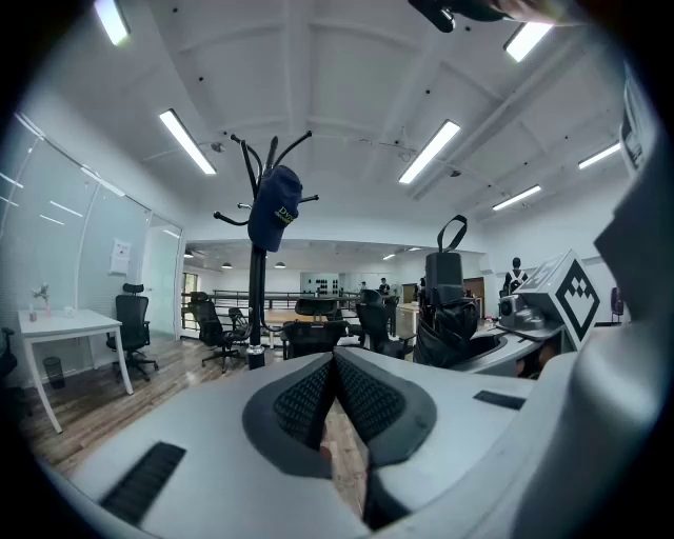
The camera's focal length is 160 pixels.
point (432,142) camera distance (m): 1.38
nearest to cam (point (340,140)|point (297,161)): point (340,140)
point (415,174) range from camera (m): 2.07
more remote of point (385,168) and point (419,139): point (385,168)
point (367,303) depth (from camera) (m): 1.71
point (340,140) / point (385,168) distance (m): 1.04
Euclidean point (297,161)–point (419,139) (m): 2.04
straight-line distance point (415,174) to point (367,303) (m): 2.05
